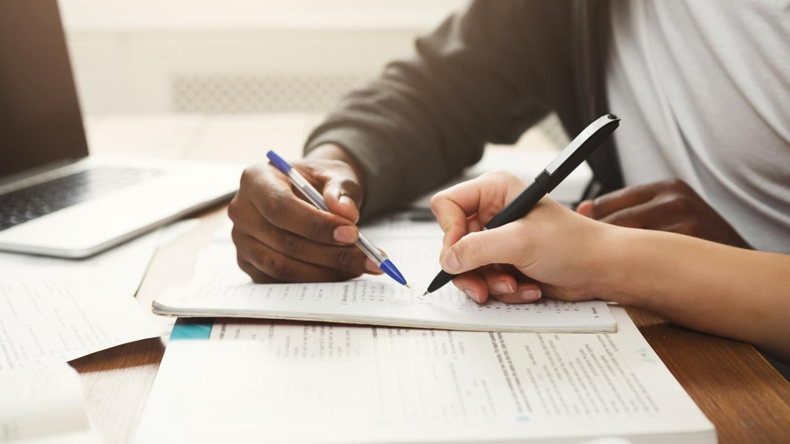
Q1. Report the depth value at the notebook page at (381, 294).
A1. 18 inches.

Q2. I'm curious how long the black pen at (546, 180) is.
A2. 5 inches.

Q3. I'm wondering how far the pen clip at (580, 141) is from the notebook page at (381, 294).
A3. 5 inches.

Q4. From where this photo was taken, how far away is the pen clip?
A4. 17 inches.

